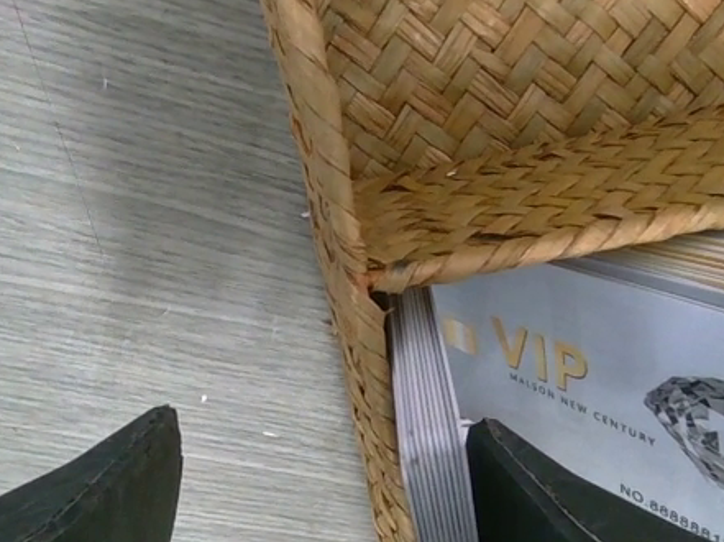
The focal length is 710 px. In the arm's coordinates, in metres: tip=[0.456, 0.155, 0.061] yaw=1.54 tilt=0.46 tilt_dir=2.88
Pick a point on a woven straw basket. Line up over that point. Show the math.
Woven straw basket: at (565, 102)
Going straight down, the gripper lands at: (305, 338)
Offset right in the image ≈ 0.062 m
Offset up in the image ≈ 0.060 m
Image right, in the arm's axes = (cos(yaw), sin(yaw)) = (cos(1.54), sin(1.54)) = (0.031, 1.000)
Image up, in the arm's axes = (-sin(yaw), cos(yaw)) = (-1.000, 0.031)
Move = offset right · image right + offset up · image up = 0.062 · (0.031, 1.000) + 0.060 · (-1.000, 0.031) = (-0.058, 0.064) m
Goal = tip + move = (0.456, 0.155) + (-0.058, 0.064) = (0.398, 0.219) m
Distance to move = √((-0.058)² + 0.064²) = 0.086 m
Lined up to begin with (within 0.02 m)? 0.086 ≥ 0.02, so no
